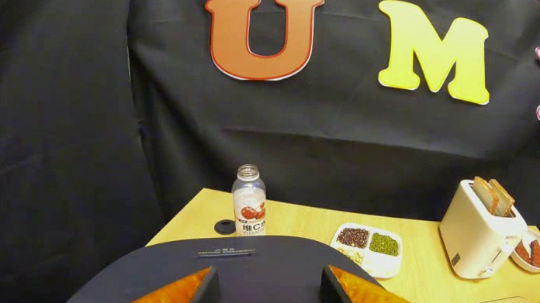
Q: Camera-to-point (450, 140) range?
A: 21.5 inches
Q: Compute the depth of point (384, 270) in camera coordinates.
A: 15.0 inches
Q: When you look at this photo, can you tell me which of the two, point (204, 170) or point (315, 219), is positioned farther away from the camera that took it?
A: Point (204, 170)
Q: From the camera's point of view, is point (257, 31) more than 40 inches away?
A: No
